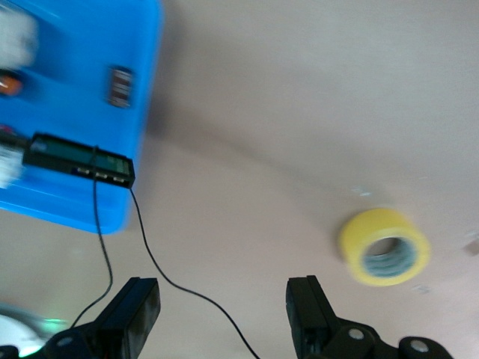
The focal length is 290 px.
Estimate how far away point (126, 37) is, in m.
0.328
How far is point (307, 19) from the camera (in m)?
0.320
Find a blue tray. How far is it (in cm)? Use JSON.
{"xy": [88, 37], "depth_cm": 33.0}
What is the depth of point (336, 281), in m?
0.498
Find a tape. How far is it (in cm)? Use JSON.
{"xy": [390, 268], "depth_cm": 43.9}
